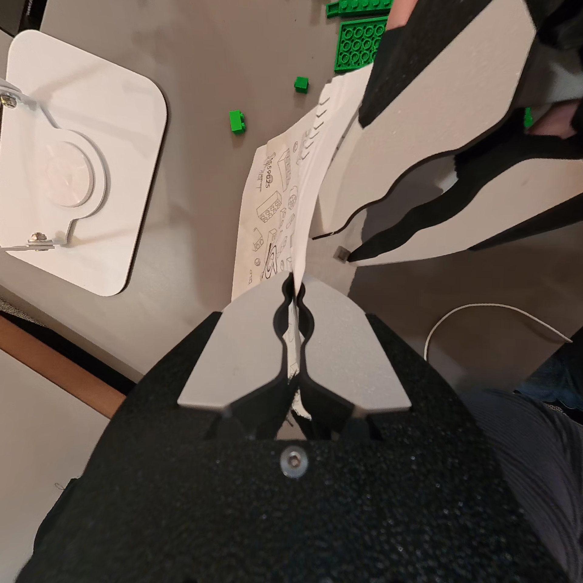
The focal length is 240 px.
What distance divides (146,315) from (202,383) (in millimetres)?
258

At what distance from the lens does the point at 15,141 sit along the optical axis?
25.3 cm

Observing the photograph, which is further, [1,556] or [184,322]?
[1,556]

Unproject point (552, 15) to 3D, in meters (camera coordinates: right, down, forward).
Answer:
(0.066, -0.069, 0.062)

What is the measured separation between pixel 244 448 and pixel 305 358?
32 millimetres

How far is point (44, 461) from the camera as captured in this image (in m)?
0.29

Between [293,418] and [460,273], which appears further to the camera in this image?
[293,418]

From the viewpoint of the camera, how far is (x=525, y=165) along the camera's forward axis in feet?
0.27

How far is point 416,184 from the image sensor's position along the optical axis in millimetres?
220

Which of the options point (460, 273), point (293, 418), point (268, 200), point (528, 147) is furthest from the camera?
point (293, 418)

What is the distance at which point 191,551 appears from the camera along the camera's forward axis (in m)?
0.04

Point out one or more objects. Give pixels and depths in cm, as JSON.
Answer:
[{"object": "flat green studded plate", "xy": [359, 47], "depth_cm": 19.8}, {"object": "round disc", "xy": [72, 158], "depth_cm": 24.4}, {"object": "grey tabletop", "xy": [196, 94], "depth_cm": 22.8}]

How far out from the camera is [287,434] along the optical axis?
29.3 cm

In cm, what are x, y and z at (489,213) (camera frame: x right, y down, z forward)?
(7.8, -3.0, 9.6)

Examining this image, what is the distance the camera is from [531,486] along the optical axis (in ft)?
0.55

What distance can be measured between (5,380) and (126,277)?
0.565 ft

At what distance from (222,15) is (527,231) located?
28.8cm

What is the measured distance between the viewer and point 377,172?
0.297ft
